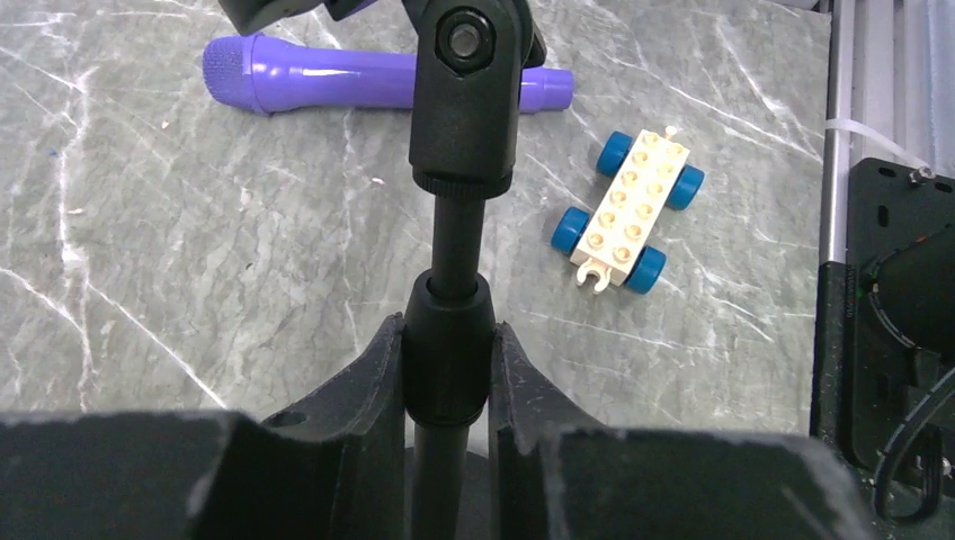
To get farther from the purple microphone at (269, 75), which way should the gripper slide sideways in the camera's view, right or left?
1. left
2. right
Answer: 2
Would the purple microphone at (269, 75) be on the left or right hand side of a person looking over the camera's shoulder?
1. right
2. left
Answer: 2
